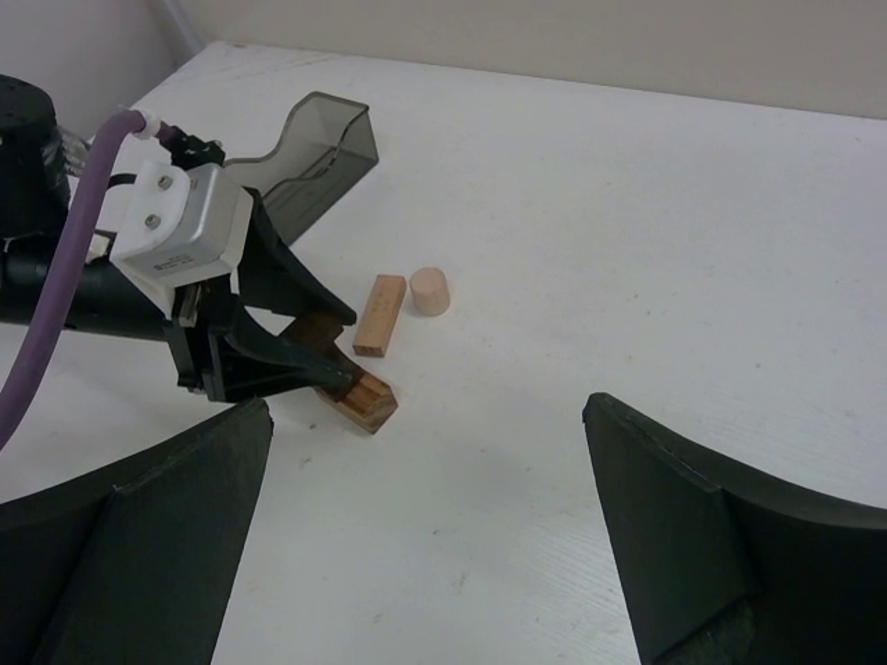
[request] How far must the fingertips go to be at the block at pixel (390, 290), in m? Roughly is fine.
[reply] 0.32
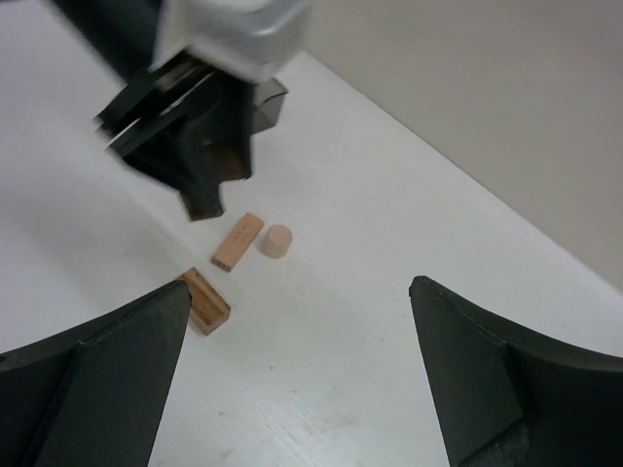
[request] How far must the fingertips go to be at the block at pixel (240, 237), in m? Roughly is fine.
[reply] 0.30
